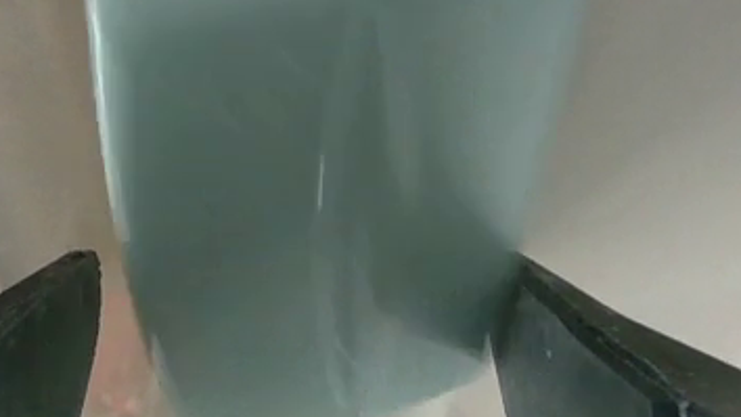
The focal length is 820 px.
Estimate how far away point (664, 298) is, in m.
0.181
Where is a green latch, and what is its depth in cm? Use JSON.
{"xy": [333, 156], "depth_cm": 11.0}
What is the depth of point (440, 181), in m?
0.115
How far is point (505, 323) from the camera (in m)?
0.135
